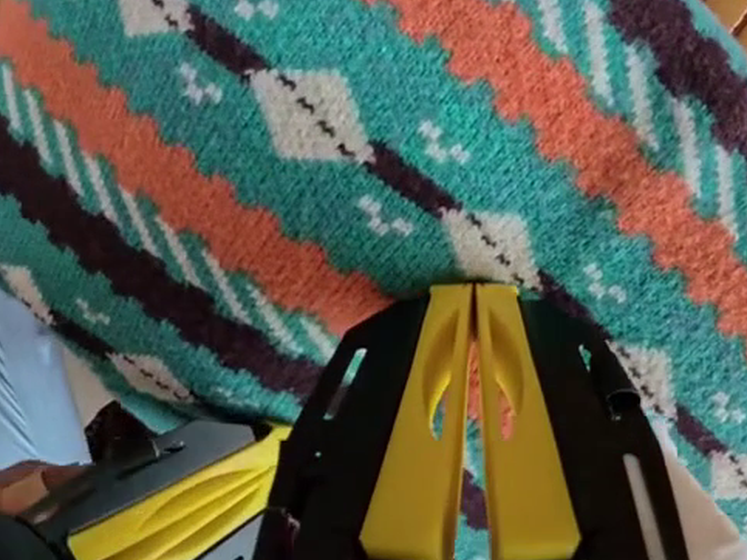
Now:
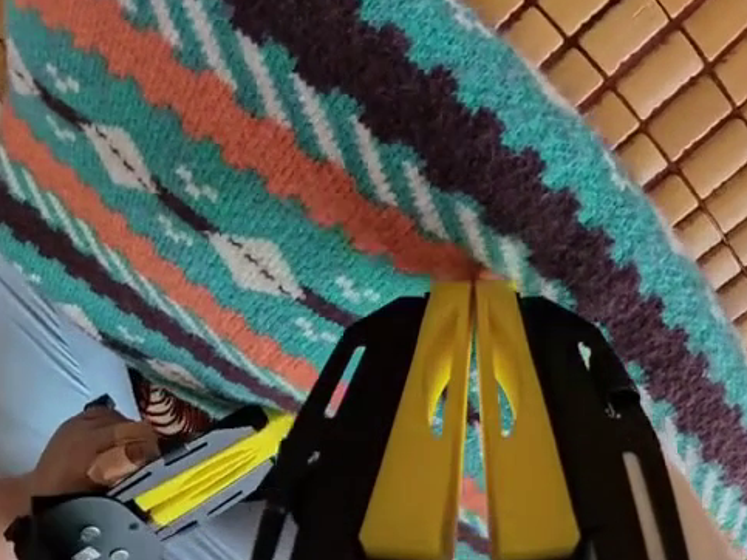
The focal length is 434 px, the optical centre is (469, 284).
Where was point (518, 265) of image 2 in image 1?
[644, 81]
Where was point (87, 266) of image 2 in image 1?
[47, 185]
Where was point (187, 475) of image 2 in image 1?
[147, 510]
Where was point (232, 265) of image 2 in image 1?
[270, 126]
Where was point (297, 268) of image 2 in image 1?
[368, 113]
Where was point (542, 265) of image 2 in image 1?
[666, 83]
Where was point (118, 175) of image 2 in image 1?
[133, 25]
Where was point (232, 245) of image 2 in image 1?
[277, 92]
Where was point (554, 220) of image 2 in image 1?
[668, 35]
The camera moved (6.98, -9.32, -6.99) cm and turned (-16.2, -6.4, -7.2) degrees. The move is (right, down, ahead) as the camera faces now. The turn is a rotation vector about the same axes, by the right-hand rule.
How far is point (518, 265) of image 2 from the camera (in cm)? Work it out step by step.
Same point in image 1: (644, 81)
Lens distortion: too large to triangulate
Estimated depth ≈ 17.9 cm
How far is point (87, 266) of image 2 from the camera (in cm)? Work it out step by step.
Same point in image 1: (47, 185)
Lens distortion: too large to triangulate
Estimated depth ≈ 20.4 cm
